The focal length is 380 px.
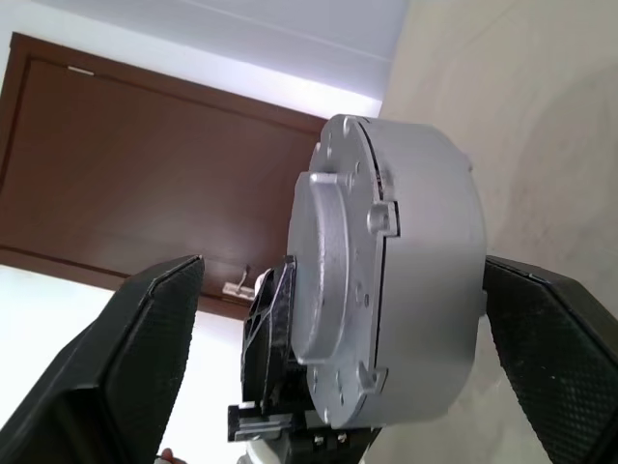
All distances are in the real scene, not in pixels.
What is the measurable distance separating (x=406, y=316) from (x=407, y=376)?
0.014 meters

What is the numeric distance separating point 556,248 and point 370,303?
4.83 inches

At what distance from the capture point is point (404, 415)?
0.293 ft

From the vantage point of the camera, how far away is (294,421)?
147 mm

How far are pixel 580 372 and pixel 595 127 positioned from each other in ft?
0.431

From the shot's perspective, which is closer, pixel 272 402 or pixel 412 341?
pixel 412 341

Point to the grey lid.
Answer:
(338,243)

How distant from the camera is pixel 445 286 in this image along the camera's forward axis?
0.082m

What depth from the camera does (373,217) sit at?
0.270 ft

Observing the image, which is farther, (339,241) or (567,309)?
(339,241)

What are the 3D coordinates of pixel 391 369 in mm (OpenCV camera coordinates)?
(19, 30, 82)

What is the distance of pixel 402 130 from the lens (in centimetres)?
10.0

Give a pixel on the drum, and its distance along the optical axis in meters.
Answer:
(416,272), 0.080 meters

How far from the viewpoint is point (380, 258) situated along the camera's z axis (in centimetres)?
7.8

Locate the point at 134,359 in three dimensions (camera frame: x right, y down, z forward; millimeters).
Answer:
(-29, 22, 64)

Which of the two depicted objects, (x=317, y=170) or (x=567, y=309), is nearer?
(x=567, y=309)

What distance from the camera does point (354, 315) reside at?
0.287 feet

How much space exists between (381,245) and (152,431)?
56mm

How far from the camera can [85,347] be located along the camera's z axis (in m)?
0.062
